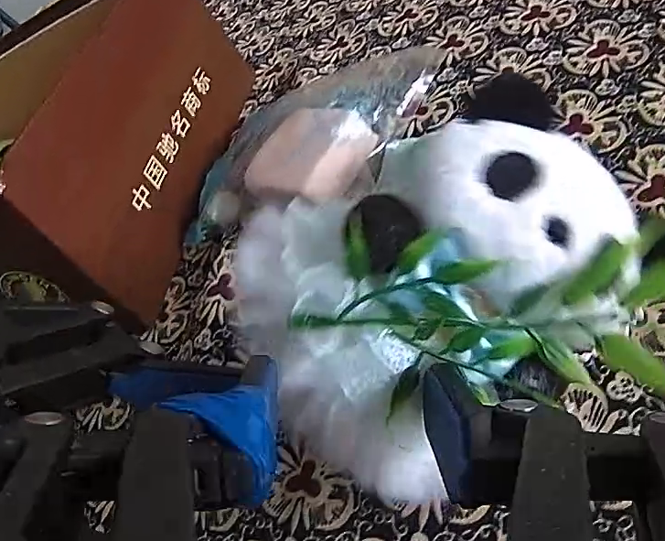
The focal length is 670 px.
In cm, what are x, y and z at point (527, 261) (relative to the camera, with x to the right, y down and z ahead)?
(4.8, -0.2, 16.3)

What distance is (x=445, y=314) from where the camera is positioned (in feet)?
0.52

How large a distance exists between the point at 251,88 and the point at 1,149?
202 mm

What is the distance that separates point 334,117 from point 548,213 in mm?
159

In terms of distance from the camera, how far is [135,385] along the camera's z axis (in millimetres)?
209

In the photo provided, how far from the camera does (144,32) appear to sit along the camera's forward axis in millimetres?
350

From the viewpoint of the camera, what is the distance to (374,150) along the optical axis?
30.2 centimetres

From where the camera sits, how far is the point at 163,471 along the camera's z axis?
7.6 cm

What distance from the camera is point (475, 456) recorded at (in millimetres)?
93

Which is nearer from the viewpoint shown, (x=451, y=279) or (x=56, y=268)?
(x=451, y=279)

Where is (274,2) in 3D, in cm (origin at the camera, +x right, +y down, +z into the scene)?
(-4.6, -20.9, 50.6)

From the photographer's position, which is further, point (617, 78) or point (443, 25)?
point (443, 25)

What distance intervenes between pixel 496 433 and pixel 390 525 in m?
0.13

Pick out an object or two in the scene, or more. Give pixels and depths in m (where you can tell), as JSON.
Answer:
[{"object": "panda toy", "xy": [446, 234]}, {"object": "brown box", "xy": [100, 159], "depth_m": 0.315}]

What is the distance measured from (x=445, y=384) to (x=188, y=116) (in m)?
0.30

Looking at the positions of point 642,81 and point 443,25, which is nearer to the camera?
point 642,81

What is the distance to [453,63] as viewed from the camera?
1.118ft

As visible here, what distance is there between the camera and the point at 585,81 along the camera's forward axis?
0.28m
